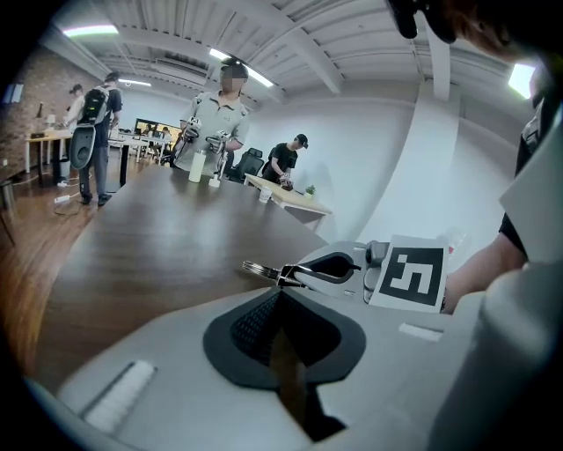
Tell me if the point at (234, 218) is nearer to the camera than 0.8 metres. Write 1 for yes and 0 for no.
1
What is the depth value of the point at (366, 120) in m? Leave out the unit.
1.44
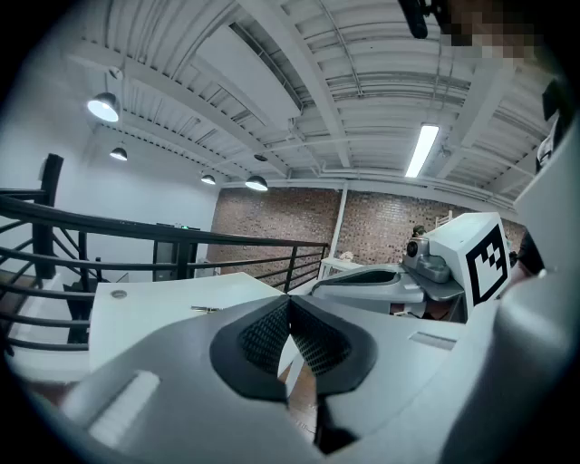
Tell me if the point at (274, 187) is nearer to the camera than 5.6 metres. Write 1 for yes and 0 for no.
1
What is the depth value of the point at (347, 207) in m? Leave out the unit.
3.04
